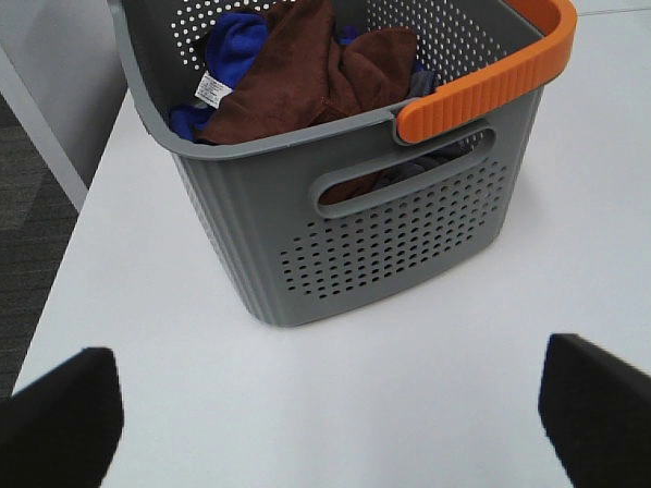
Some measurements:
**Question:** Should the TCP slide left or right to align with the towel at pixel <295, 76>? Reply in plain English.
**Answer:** Should be left.

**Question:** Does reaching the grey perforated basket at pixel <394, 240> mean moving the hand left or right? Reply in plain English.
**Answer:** Should be right.

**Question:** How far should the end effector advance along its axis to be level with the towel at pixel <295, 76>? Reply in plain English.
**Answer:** Roughly 42.0 centimetres.

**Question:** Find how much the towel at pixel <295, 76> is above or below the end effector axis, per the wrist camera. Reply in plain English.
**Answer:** Jog 3.4 centimetres up.

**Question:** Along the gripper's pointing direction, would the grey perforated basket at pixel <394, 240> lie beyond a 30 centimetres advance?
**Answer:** no

